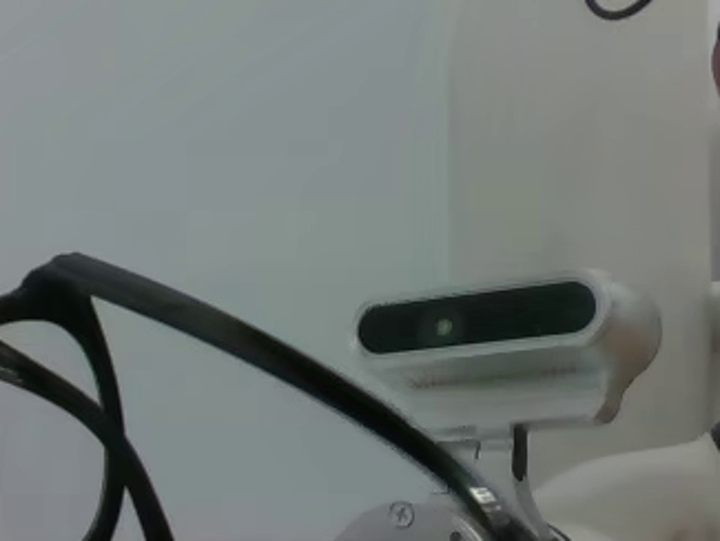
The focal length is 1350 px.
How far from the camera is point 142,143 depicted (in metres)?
0.840

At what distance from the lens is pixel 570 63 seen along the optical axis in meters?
1.950

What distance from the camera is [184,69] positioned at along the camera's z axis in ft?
2.766

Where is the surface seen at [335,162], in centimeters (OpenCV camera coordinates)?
(-1.5, -6.6, 82.4)

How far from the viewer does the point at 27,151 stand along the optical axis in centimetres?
84.9

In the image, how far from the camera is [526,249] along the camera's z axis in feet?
6.272

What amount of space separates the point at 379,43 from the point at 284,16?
63mm

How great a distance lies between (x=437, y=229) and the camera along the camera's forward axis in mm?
812

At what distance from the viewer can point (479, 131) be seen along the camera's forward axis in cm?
192.9

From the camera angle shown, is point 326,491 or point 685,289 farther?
point 685,289

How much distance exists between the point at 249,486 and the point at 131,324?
12.3cm

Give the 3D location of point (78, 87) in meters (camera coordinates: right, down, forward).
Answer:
(-0.180, -0.117, 0.851)

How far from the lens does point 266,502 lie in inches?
31.60

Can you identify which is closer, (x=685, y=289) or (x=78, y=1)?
(x=78, y=1)

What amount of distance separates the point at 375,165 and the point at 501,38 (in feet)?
3.852

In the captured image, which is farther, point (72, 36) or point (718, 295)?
point (718, 295)

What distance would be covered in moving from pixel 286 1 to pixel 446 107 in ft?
0.399

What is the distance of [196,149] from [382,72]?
12.5 cm

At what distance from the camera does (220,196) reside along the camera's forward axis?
0.830 metres

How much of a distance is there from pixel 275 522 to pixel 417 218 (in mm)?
200

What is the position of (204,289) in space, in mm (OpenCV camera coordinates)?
(-95, 12, 822)
